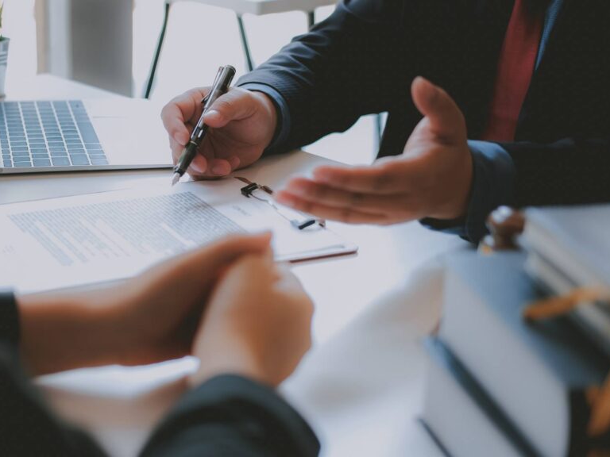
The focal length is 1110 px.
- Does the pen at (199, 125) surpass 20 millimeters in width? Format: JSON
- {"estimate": false}
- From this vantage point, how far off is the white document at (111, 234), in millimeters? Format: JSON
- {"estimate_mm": 832}
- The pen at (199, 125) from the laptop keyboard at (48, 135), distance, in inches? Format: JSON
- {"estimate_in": 6.7}
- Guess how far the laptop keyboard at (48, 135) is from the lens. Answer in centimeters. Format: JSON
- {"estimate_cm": 104.0}
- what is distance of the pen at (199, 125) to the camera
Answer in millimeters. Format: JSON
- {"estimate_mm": 952}
